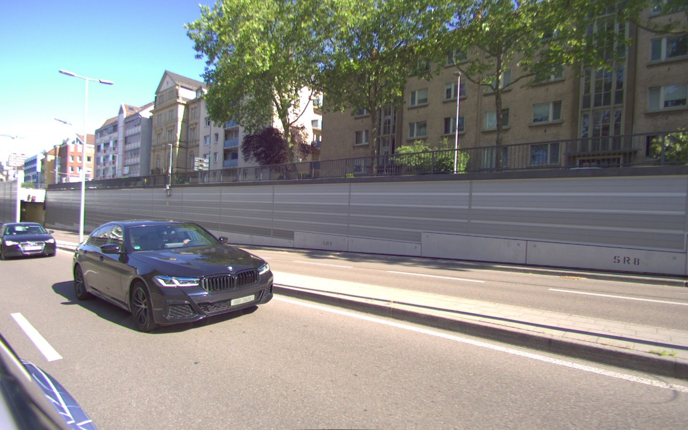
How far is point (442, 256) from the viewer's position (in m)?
14.2

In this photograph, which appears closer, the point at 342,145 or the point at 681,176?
the point at 681,176

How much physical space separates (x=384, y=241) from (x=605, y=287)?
865 cm

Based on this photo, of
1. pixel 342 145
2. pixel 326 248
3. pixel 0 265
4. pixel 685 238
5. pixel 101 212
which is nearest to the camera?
pixel 685 238

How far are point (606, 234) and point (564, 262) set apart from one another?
1417 mm

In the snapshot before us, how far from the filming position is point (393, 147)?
35.9 metres

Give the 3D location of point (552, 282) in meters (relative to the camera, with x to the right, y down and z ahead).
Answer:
(5.65, 1.78, 9.44)

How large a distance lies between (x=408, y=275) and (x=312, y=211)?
952 cm

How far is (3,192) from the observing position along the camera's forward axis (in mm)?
39632

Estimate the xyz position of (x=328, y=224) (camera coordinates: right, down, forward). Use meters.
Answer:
(-0.55, 0.53, 18.45)

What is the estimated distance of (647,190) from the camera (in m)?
10.2

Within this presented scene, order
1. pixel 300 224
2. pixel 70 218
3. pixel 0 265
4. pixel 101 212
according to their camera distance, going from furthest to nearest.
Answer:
pixel 70 218 → pixel 101 212 → pixel 300 224 → pixel 0 265

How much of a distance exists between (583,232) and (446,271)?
4.37 metres

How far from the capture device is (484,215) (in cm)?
1323

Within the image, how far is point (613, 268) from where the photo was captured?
10.6 meters

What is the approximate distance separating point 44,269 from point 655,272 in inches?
711

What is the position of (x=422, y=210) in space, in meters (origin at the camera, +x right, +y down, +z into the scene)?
(3.50, -0.15, 14.94)

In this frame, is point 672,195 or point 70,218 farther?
point 70,218

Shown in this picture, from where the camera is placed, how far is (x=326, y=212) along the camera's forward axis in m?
18.6

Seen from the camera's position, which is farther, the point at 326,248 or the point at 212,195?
the point at 212,195

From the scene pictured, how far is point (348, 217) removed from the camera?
1758cm

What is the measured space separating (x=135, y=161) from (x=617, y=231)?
259 ft

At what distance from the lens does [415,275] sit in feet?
34.4
